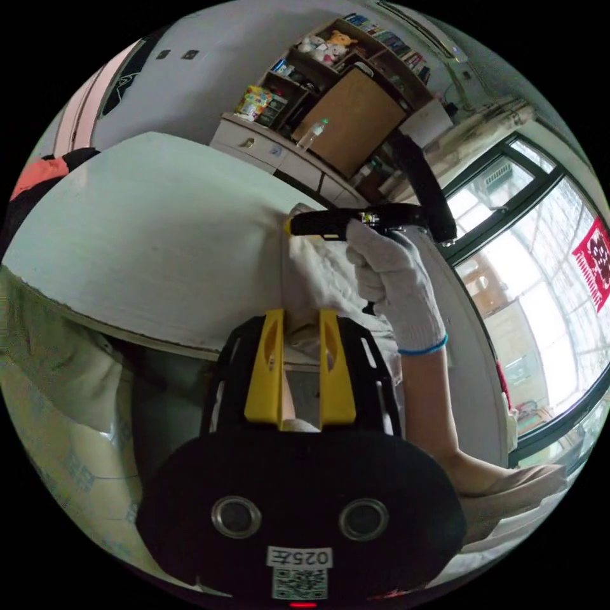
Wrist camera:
Prompt: I'd like the distance from the camera to the spot at pixel 376,157. (in millimeters) A rough figure will do. Don't use digits.
Response: nine hundred seventy-seven millimetres

Prompt: The spot at pixel 273,453 is how far from the camera (millimeters)? A rough figure will do. Don't use digits.
Response: forty-four millimetres

Prompt: How far apart, point to point, are the spot at pixel 376,157 and the spot at pixel 273,453 (millimeters)? A rough figure will do. Don't use digits.
Response: one thousand six hundred three millimetres

